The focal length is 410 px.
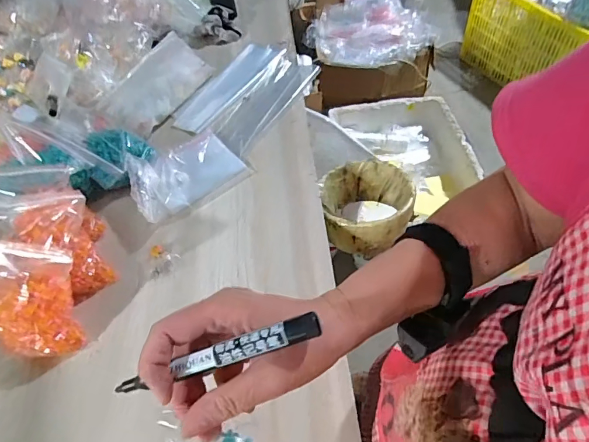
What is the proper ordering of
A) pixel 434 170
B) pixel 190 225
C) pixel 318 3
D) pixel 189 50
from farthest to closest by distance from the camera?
pixel 318 3 → pixel 434 170 → pixel 189 50 → pixel 190 225

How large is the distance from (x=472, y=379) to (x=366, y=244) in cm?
40.1

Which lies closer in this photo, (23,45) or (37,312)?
(37,312)

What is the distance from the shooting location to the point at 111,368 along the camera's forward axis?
1.897 ft

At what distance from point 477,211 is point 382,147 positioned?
1188 mm

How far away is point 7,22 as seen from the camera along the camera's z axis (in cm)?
104.4

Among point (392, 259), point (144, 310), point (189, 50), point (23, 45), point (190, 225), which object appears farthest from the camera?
point (23, 45)

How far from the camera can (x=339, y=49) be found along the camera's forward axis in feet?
5.54

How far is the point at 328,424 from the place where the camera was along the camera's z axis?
0.52m

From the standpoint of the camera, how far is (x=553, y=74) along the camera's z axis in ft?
0.87

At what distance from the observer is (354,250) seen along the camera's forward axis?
2.441 feet

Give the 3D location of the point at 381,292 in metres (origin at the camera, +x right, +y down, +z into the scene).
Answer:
(0.058, 0.047, 0.277)

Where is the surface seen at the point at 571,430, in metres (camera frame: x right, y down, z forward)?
(0.121, 0.091, 0.181)

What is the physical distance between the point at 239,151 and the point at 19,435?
552mm

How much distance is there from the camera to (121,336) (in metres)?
0.61

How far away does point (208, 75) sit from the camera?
2.898 ft

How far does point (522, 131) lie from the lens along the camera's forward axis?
28.3 centimetres

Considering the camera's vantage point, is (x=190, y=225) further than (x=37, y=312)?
Yes

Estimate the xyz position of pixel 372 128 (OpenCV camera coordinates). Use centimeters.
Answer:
(29.4, -34.7, 156.4)

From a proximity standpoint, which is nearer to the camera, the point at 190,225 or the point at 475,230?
the point at 475,230

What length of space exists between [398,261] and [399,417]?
19.5cm

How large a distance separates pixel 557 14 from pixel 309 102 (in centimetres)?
100.4

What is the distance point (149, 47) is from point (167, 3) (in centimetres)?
17.8
